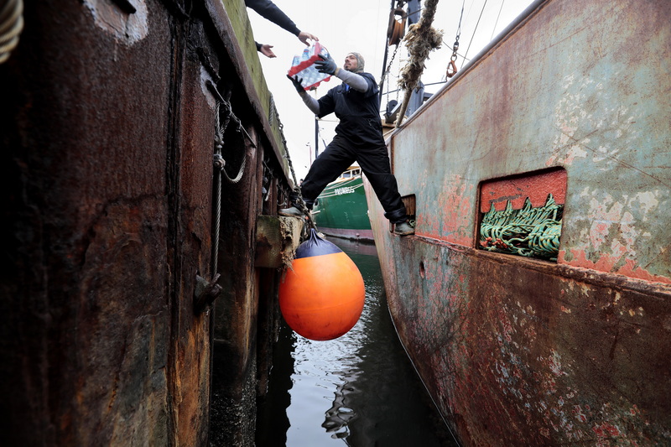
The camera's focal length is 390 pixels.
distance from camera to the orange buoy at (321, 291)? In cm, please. 270
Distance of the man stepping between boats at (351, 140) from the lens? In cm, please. 383
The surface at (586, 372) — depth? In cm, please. 200
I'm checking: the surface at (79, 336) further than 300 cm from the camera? No
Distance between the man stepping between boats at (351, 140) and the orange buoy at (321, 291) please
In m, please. 1.73
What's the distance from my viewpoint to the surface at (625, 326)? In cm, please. 185
